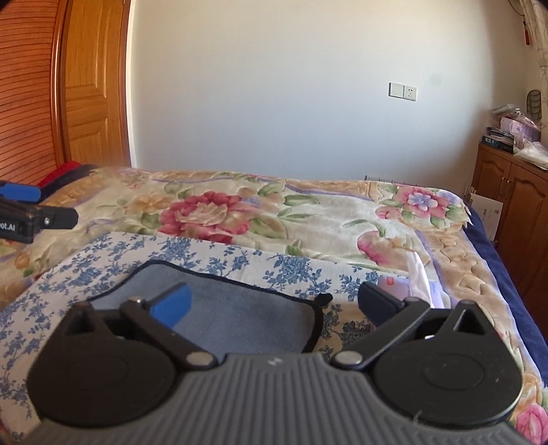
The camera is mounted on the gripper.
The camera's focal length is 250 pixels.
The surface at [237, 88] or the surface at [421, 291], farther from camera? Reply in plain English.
I think the surface at [237, 88].
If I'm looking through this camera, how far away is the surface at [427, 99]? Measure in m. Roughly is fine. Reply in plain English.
Somewhere near 1.2m.
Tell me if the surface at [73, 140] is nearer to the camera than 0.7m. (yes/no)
no
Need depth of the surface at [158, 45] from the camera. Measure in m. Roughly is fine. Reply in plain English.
It's about 1.4m away.
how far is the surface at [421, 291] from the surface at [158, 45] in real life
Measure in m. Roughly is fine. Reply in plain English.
About 2.1m.
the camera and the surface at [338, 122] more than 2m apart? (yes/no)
no
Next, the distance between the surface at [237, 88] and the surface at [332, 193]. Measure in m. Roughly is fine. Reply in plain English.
Roughly 1.1m.
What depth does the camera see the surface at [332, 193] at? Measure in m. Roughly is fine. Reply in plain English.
0.8m, roughly.
